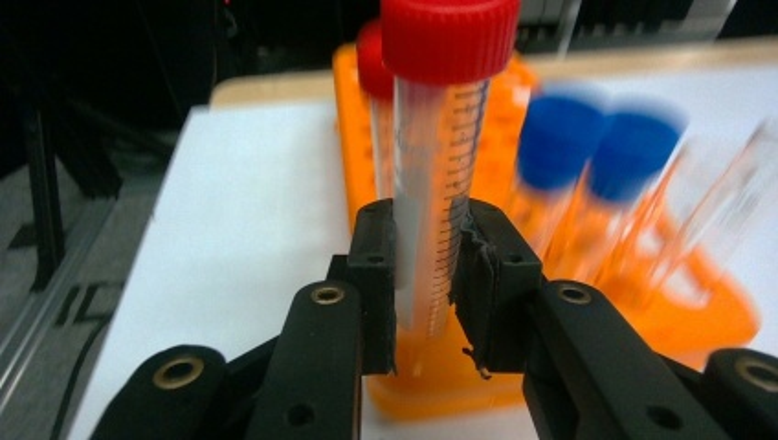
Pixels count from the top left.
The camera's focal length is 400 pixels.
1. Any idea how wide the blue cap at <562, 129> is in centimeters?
1.4 cm
